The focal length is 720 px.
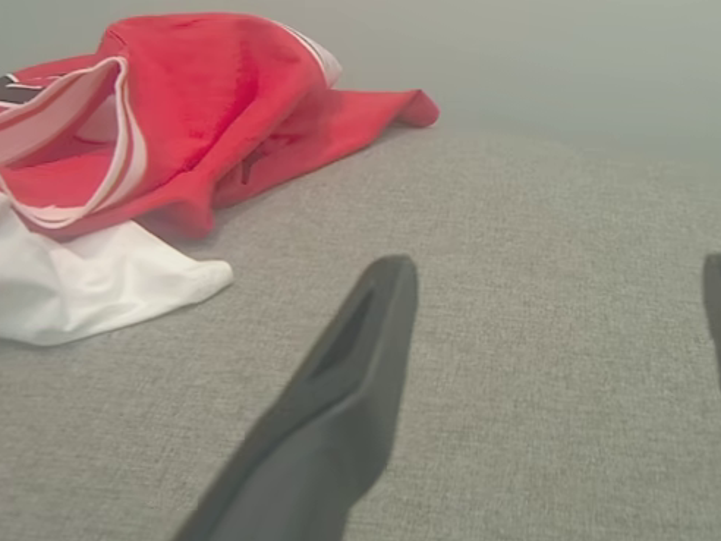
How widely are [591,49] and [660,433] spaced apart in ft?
1.729

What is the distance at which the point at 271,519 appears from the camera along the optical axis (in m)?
0.073

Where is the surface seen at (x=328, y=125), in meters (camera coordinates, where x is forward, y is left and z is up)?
(0.422, 0.018, 0.081)

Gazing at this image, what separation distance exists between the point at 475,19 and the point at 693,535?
22.69 inches

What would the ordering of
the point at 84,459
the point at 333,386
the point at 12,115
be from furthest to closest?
the point at 12,115 > the point at 84,459 > the point at 333,386

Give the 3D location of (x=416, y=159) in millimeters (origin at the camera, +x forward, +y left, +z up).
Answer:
(417, -31, 62)

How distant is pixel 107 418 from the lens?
27.0 centimetres

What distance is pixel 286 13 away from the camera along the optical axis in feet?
2.415

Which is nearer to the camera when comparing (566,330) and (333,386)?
(333,386)

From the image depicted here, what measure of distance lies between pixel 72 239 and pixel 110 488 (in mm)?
110

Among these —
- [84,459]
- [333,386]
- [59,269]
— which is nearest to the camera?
[333,386]

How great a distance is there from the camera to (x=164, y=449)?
10.16 inches

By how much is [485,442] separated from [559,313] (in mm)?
72

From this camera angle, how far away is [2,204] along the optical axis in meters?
0.273

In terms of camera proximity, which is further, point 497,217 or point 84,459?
point 497,217

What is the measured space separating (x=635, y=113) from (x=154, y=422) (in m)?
0.592

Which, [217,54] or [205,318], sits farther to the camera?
[217,54]

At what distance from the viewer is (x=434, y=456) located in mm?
246

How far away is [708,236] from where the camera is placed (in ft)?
1.112

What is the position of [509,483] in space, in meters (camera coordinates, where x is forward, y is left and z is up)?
(0.235, -0.047, -0.067)

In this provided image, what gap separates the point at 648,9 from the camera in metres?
0.638

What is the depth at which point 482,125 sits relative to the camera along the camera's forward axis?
75.1cm

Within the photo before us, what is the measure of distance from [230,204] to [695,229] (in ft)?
0.744
